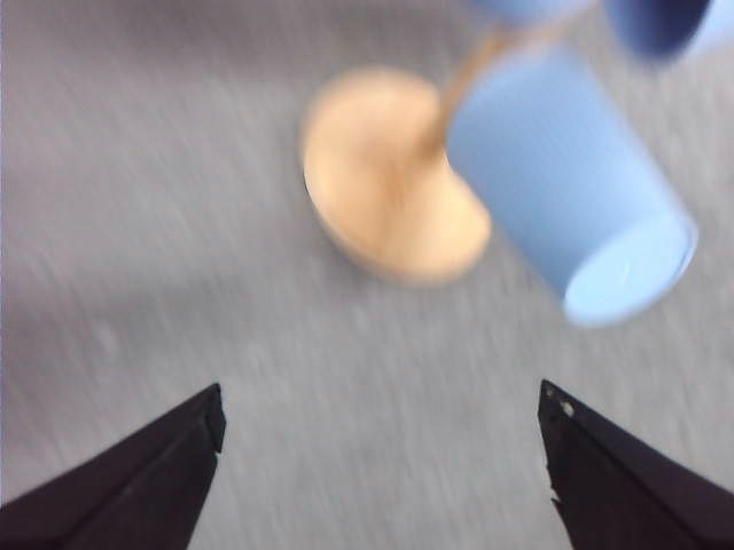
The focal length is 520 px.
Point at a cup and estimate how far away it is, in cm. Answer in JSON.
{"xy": [539, 142], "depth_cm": 21.9}
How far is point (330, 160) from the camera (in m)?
0.36
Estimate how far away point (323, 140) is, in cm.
36.0
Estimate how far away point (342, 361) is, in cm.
32.8
